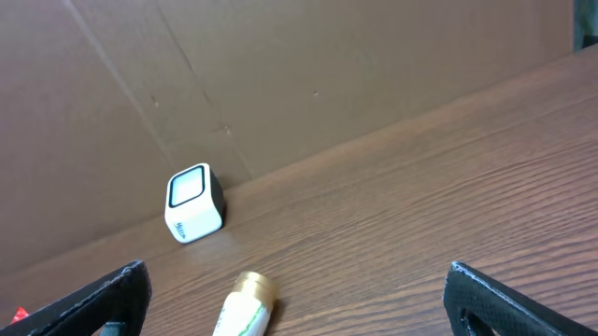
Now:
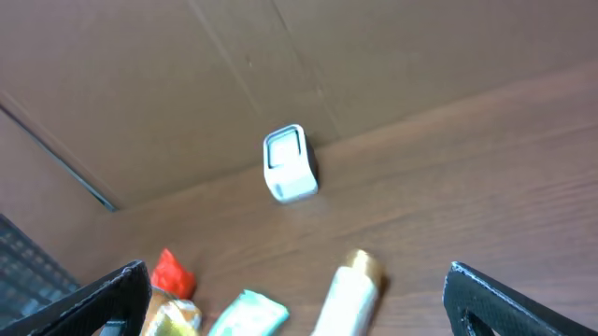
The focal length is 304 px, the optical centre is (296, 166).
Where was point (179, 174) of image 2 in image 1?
[73, 228]
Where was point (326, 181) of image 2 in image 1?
[232, 218]
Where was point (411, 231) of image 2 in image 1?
[310, 253]
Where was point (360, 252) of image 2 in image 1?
[251, 274]
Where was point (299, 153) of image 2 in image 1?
[203, 189]
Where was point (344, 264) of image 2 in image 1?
[233, 290]
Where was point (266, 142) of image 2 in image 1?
[171, 182]
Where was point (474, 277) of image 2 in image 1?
on the gripper
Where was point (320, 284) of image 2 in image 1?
[212, 323]
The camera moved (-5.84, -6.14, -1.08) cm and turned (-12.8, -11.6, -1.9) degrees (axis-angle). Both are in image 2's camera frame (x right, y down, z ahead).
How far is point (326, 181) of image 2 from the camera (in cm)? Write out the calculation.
Match in image 1: (232, 218)
Lens distortion: small
Without the rotation = (232, 218) rotated by (12.8, 11.6, 1.9) degrees = (295, 148)
Disparity in y = 148 - 181 = -33 px
Pixels from centre = 148 - 166 = -18 px
Depth = (focal length * move down - pixels from centre * move ahead) / disparity = (304 * (-6.14) - (-18) * (-1.08)) / (-33) = (-1866.56 - 19.44) / (-33) = -1886 / (-33) = 57.2 cm
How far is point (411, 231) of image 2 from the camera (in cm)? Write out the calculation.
Match in image 1: (310, 253)
Lens distortion: small
Without the rotation = (310, 253) rotated by (12.8, 11.6, 1.9) degrees = (370, 186)
Disparity in y = 186 - 231 = -45 px
Pixels from centre = 186 - 166 = 20 px
Depth = (focal length * move down - pixels from centre * move ahead) / disparity = (304 * (-6.14) - 20 * (-1.08)) / (-45) = (-1866.56 - (-21.6)) / (-45) = -1844.96 / (-45) = 41.0 cm
